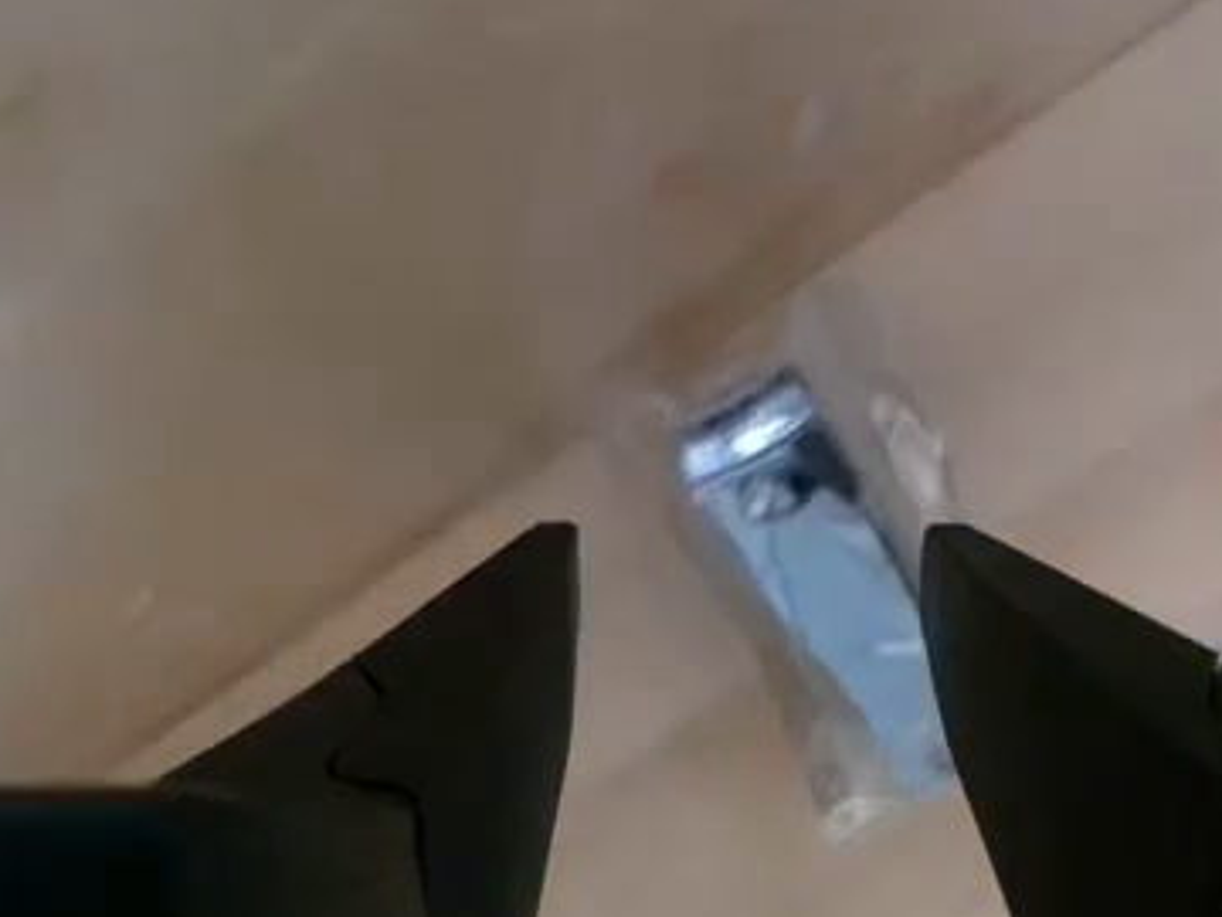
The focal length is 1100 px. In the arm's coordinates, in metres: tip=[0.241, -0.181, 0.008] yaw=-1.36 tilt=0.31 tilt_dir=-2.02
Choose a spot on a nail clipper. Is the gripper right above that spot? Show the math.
Nail clipper: at (819, 616)
Spot straight below the gripper: (711, 487)
Offset right in the image ≈ 0.013 m
Offset up in the image ≈ -0.020 m
Image right, in the arm's axes = (cos(yaw), sin(yaw)) = (cos(-1.36), sin(-1.36)) = (0.209, -0.978)
Image up, in the arm's axes = (-sin(yaw), cos(yaw)) = (0.978, 0.209)
Move = offset right × image right + offset up × image up = 0.013 × (0.209, -0.978) + (-0.020) × (0.978, 0.209) = (-0.017, -0.017) m
New position = tip + move = (0.241, -0.181) + (-0.017, -0.017) = (0.224, -0.198) m
Distance to move = √((-0.017)² + (-0.017)²) = 0.024 m
Lined up (within 0.02 m)? 0.024 ≥ 0.02, so no
